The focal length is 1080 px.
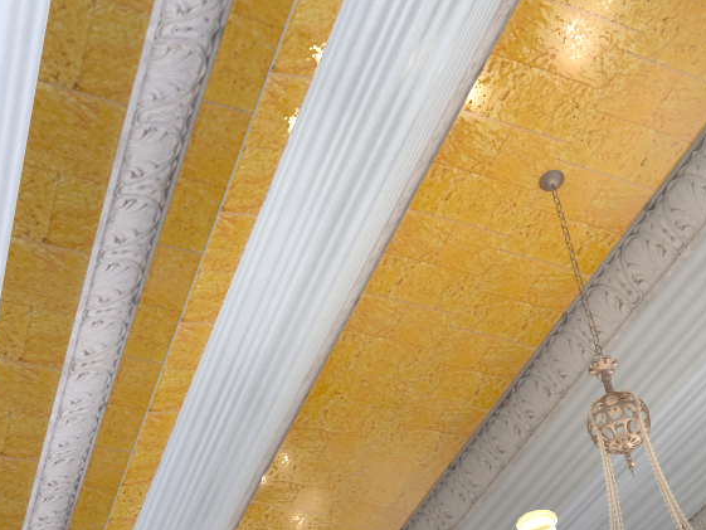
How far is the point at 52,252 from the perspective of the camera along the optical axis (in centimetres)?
286

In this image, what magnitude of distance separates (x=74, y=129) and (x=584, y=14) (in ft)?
6.41

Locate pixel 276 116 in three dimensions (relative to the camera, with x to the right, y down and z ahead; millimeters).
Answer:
(-201, -364, 3046)

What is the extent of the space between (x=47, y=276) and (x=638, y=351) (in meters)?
2.62

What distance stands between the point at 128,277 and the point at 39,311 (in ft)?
0.84

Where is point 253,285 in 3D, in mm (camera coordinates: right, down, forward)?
(-342, 69, 3859)

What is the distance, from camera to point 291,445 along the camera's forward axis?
208 inches

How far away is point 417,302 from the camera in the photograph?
4724mm

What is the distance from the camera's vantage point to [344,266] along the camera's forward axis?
390 centimetres

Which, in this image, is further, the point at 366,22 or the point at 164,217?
the point at 366,22

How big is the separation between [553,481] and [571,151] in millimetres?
1557

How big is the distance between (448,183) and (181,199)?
1618mm

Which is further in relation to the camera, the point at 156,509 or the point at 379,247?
the point at 156,509

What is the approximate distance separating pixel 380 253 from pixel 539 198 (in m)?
0.64

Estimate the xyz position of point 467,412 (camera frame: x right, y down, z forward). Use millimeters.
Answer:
(552, 681, 5236)

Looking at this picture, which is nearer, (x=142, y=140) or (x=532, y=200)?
(x=142, y=140)

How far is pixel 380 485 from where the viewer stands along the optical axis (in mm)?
5566

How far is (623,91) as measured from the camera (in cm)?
415

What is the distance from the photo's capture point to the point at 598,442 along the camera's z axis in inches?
134

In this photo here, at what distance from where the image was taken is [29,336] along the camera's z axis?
9.99 ft

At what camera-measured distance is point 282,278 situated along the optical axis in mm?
3879

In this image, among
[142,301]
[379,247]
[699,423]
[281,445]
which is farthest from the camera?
[281,445]

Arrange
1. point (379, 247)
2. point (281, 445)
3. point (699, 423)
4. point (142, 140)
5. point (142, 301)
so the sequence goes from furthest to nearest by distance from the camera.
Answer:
point (281, 445), point (699, 423), point (379, 247), point (142, 301), point (142, 140)
